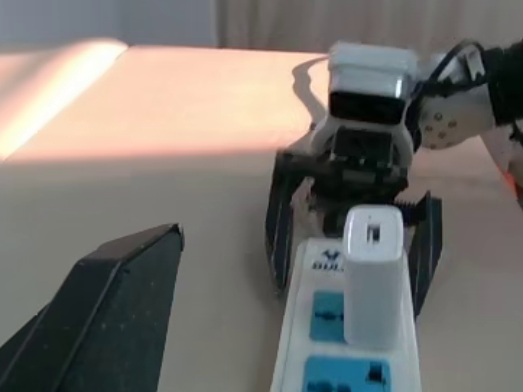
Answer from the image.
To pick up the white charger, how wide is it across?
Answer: About 2.2 cm
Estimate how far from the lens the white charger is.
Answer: About 22.1 cm
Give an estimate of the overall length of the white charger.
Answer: About 5.6 cm
